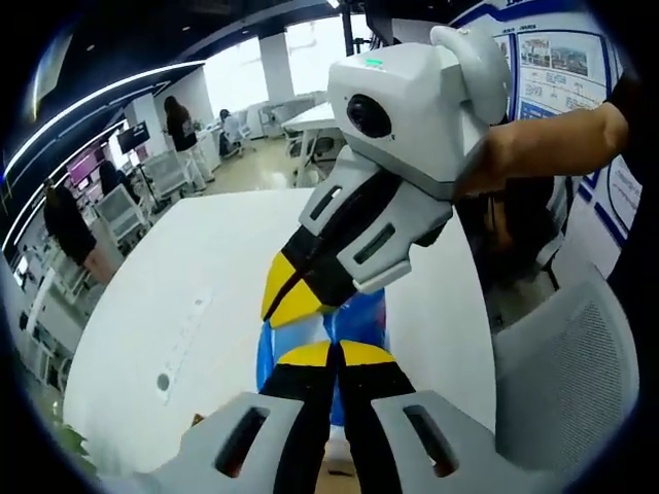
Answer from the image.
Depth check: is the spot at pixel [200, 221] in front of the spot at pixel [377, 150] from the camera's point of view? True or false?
False
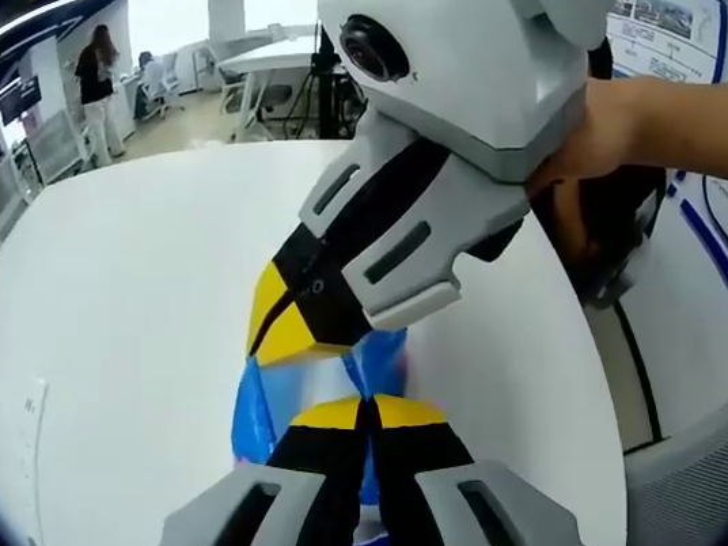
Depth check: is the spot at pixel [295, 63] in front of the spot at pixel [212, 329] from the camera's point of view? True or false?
False
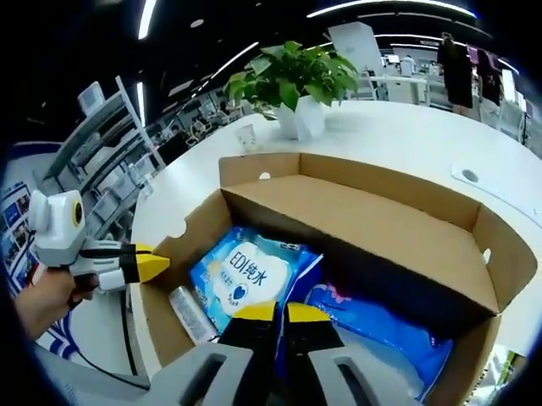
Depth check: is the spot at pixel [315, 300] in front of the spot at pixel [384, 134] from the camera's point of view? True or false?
True
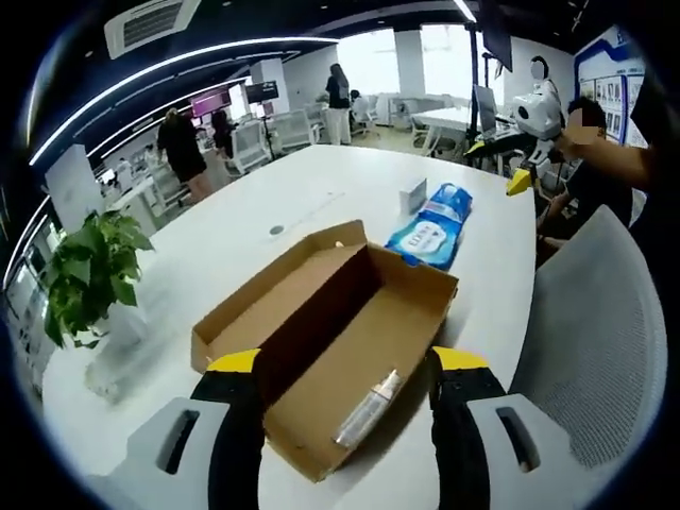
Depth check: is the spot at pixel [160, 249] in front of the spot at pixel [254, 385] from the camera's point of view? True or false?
False
